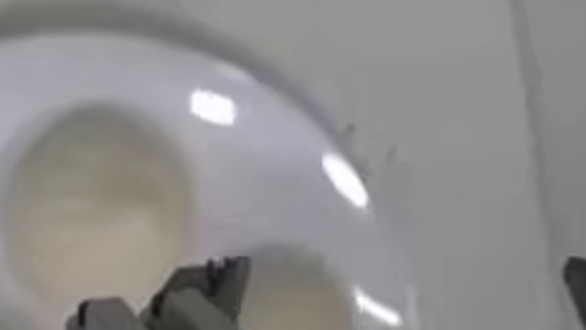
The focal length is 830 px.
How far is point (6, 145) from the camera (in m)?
0.343
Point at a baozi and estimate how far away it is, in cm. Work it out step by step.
Pixel: (90, 201)
Edge pixels: (1, 233), (191, 181)
Span in the image = √((191 - 1)² + (233 - 181)²) = 197 px
Physical span ≈ 8.4 cm
Distance = focal length · physical span / span in the image = 830 · 8.4 / 197 = 35.4 cm
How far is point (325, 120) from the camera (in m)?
0.433
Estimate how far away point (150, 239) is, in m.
0.373
